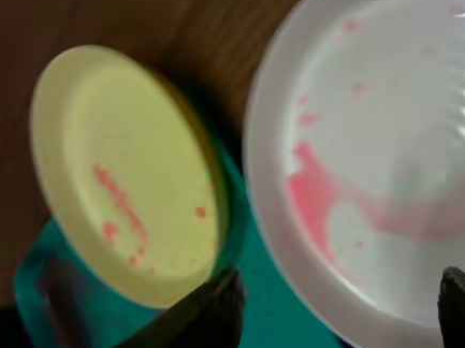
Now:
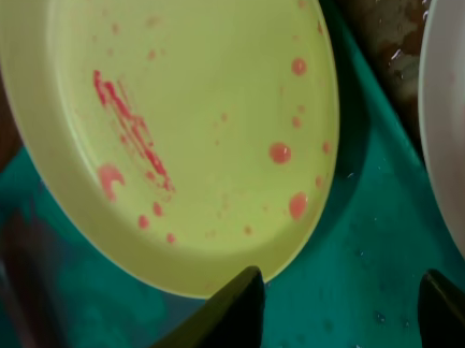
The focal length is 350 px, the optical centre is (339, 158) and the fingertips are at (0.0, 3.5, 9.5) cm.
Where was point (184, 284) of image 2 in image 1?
[162, 299]
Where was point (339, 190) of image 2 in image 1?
[237, 230]
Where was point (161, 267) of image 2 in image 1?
[146, 291]
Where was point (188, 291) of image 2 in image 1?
[161, 306]
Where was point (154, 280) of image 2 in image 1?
[141, 300]
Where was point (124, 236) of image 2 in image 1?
[123, 271]
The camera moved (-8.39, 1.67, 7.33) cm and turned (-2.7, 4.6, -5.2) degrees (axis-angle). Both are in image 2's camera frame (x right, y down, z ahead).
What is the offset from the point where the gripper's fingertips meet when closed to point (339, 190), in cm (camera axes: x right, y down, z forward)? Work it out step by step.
Match in image 1: (237, 230)
Lens distortion: small
Without the rotation = (237, 230) rotated by (2.7, -4.6, 5.2) degrees = (201, 204)
Parallax in x = 201 - 339 = -138 px
Pixels from centre = 201 - 339 = -138 px
Depth = (focal length * move right - pixels from centre * move ahead) / parallax = (350 * (-8.39) - (-138) * 7.33) / (-138) = (-2936.5 - (-1011.54)) / (-138) = -1924.96 / (-138) = 13.9 cm
Right of the camera = (x - centre x) * depth / focal length = (339 - 339) * 13.9 / 350 = 0.0 cm
Down from the camera = (y - centre y) * depth / focal length = (190 - 158) * 13.9 / 350 = 1.3 cm
From the fingertips = (right, down, depth) - fingertips = (0.0, 1.3, 13.9) - (0.0, 3.5, 9.5) = (0.0, -2.2, 4.4) cm
Between the fingers? no
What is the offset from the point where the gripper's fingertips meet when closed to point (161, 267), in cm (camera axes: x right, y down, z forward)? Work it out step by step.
Match in image 1: (146, 291)
Lens distortion: small
Without the rotation = (146, 291) rotated by (2.7, -4.6, 5.2) degrees = (100, 259)
Parallax in x = 100 - 161 = -61 px
Pixels from centre = 100 - 339 = -239 px
Depth = (focal length * move right - pixels from centre * move ahead) / parallax = (350 * (-8.39) - (-239) * 7.33) / (-61) = (-2936.5 - (-1751.87)) / (-61) = -1184.63 / (-61) = 19.4 cm
Right of the camera ~ -9.9 cm
Down from the camera ~ 6.2 cm
From the fingertips = (right, down, depth) - fingertips = (-9.9, 6.2, 19.4) - (0.0, 3.5, 9.5) = (-9.9, 2.7, 9.9) cm
Between the fingers? no
